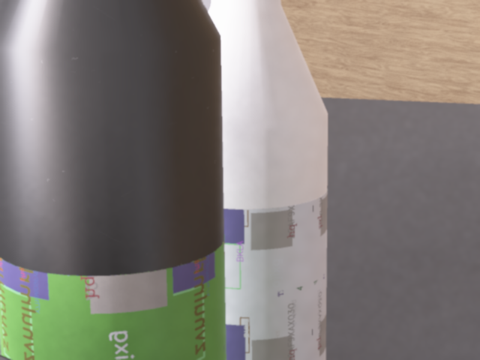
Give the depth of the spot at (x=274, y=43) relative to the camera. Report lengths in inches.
Roughly 18.3 inches.
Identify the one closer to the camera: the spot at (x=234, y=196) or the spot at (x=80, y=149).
The spot at (x=80, y=149), by the look of it.
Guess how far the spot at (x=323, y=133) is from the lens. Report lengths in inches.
18.9 inches from the camera.
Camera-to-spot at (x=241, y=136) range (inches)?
Somewhere near 18.0 inches.
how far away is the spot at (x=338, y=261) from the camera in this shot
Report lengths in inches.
About 34.3 inches.
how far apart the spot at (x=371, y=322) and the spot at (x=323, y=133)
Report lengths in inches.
11.4 inches
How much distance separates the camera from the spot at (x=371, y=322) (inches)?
The spot at (x=371, y=322) sits about 29.0 inches away.
